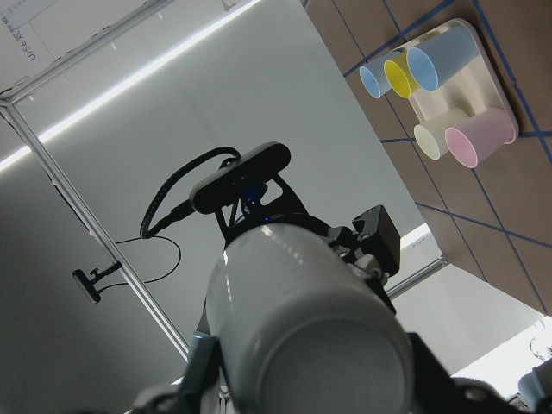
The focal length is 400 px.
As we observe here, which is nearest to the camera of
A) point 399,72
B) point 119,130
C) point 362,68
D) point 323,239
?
point 323,239

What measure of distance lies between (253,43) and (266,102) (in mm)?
318

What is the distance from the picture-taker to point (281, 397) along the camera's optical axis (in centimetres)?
12.6

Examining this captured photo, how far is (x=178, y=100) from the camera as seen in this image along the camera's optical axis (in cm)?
221.1

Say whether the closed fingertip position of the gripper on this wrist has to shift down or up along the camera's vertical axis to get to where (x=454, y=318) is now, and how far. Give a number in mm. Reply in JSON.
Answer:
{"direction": "down", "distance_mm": 630}

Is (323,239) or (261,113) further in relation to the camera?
(261,113)

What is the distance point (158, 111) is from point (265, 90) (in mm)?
602

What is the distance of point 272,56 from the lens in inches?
86.93

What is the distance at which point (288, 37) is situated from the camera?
7.192 ft

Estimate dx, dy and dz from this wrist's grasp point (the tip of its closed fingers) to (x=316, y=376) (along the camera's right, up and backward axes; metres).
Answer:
(0.001, 0.004, 0.033)

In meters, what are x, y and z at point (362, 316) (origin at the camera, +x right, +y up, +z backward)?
(0.027, -0.034, -0.126)

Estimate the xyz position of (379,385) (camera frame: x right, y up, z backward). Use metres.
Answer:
(0.032, -0.057, -0.127)

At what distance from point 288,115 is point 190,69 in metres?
0.592

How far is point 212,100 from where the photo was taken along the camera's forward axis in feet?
7.312

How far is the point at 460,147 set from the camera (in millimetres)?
688

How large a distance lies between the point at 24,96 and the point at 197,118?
3.711 ft

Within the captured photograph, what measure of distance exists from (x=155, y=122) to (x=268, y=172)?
207.3 centimetres

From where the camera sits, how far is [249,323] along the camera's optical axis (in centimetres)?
13.3

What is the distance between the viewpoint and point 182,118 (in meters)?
2.233

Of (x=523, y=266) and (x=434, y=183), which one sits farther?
(x=434, y=183)

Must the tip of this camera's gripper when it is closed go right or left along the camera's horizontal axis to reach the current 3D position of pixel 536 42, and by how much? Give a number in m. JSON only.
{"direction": "right", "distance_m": 0.316}

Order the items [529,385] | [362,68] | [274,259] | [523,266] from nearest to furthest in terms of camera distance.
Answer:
[274,259]
[529,385]
[362,68]
[523,266]

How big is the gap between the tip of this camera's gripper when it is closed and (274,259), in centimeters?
3.9

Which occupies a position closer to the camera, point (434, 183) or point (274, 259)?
point (274, 259)

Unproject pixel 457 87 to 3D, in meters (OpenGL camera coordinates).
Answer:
(0.324, 0.215, -0.722)

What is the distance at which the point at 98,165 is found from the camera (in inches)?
88.33

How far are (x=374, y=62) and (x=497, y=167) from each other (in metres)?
0.316
